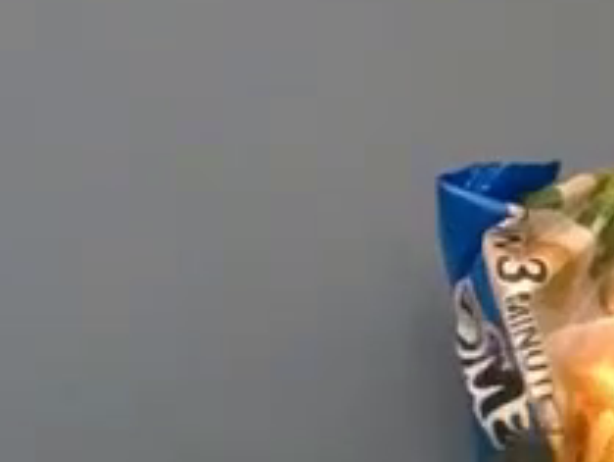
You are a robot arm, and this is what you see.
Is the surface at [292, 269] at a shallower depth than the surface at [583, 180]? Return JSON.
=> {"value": false}
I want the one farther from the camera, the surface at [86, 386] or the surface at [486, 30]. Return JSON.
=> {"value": "surface at [486, 30]"}
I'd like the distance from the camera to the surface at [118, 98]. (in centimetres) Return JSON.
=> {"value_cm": 14.4}
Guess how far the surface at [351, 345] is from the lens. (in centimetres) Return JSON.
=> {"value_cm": 13.0}
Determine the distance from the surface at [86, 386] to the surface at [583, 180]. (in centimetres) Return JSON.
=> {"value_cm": 6.7}
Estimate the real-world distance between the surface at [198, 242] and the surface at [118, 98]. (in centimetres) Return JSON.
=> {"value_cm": 2.4}
